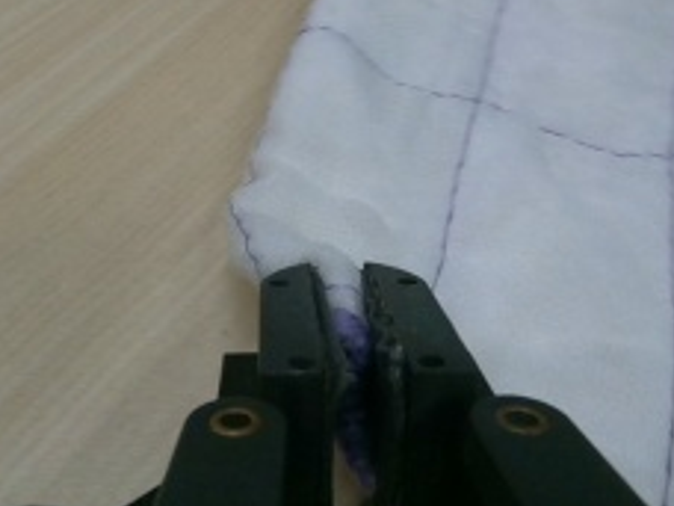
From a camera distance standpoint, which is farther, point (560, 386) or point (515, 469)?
point (560, 386)

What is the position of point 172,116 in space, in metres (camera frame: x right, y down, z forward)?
(-0.039, -0.032, 0.149)

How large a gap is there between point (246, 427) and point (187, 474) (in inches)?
0.42

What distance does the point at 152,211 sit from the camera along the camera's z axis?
0.135 meters

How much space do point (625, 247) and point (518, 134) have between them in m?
0.039

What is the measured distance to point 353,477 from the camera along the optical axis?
0.092 meters

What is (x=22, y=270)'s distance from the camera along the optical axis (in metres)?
0.125

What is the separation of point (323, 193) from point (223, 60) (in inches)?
2.16

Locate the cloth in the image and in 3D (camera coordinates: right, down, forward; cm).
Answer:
[607, 140], at (6.3, -2.6, 15.7)

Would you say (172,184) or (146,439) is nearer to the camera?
(146,439)

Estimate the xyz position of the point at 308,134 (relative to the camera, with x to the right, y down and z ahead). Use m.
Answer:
(-0.006, -0.025, 0.139)

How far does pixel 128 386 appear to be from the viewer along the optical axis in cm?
11.5

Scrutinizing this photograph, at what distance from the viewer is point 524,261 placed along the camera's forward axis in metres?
0.125

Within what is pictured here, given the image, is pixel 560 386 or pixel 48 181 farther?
pixel 48 181

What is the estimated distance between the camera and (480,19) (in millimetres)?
180

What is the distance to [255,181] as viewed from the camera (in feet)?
0.421

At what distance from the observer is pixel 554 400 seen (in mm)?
105

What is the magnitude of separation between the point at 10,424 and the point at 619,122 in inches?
5.95
